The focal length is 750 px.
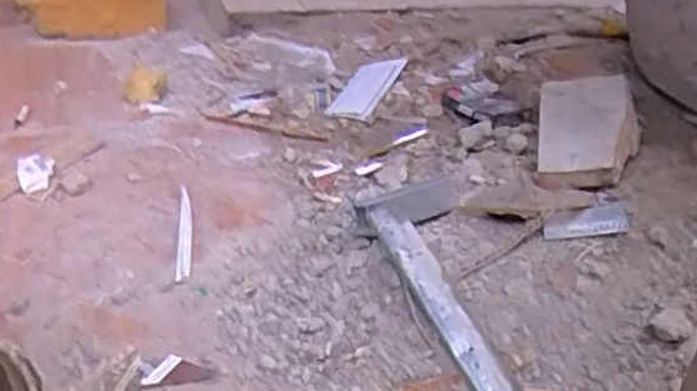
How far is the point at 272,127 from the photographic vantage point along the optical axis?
864 mm

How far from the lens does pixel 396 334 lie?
0.574 m

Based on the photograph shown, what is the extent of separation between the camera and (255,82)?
960mm

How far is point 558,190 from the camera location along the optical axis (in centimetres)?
68.4

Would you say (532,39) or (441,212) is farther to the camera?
(532,39)

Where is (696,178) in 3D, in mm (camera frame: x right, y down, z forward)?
(327, -16, 707)

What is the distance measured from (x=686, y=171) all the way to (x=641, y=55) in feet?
0.559

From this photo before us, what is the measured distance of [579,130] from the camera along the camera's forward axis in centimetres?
73.5

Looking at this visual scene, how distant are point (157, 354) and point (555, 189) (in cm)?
37.4

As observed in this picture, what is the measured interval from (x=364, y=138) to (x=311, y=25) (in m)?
0.291

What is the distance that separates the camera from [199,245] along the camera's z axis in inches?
26.97

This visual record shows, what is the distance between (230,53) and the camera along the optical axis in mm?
1027

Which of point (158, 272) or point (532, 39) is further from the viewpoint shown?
point (532, 39)

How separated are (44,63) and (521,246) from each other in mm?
668

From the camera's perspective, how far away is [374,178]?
76.6cm

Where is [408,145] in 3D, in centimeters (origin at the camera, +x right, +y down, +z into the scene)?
(6.5, -5.4, 81.4)

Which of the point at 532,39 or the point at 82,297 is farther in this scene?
the point at 532,39

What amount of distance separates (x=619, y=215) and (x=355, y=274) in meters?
0.229

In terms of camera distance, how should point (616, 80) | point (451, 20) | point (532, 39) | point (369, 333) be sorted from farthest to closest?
point (451, 20)
point (532, 39)
point (616, 80)
point (369, 333)

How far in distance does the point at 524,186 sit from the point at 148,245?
34.9 centimetres

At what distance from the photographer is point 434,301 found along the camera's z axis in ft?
1.835

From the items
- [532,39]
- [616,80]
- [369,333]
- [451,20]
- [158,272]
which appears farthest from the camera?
[451,20]

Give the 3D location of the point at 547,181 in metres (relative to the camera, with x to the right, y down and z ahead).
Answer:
(0.181, -0.013, 0.687)
